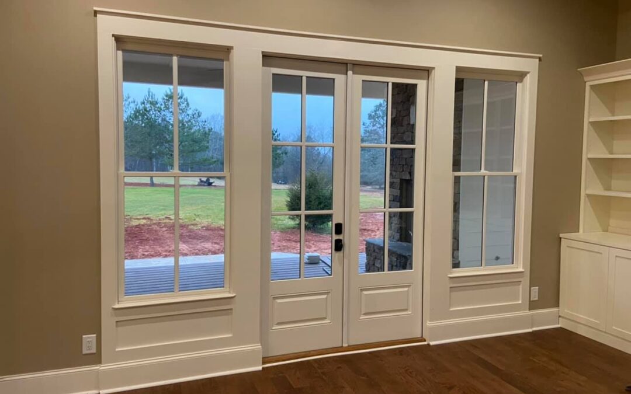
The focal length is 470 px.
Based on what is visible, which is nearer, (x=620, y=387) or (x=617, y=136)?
(x=620, y=387)

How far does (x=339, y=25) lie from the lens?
3428 mm

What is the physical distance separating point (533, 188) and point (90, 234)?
139 inches

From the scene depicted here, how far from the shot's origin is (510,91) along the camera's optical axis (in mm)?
4086

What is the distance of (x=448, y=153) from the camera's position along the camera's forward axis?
12.4 ft

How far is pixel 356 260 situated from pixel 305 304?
519 mm

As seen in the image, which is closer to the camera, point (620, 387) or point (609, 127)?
point (620, 387)

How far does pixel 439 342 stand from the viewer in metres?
3.85

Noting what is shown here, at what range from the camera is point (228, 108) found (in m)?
3.23

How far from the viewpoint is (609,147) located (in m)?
4.34

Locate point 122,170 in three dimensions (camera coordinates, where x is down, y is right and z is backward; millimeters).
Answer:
(-172, -1234, -3018)

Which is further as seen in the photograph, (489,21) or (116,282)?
(489,21)

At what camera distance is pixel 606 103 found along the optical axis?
4.29 meters

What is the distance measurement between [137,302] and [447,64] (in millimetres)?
2873

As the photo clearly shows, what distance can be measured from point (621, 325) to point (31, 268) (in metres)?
4.26

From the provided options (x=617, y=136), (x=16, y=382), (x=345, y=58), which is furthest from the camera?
(x=617, y=136)

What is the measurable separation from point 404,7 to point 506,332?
2843 millimetres

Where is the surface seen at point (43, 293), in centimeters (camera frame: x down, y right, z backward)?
(59, -165, -287)

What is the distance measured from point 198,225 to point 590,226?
350cm

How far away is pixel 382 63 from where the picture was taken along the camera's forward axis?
11.7ft

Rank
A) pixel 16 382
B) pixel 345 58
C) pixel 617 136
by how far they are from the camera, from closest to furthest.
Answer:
pixel 16 382 < pixel 345 58 < pixel 617 136

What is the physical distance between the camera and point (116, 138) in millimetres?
2955

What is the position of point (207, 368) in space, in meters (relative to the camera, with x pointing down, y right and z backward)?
(1.16, -0.74, -3.21)
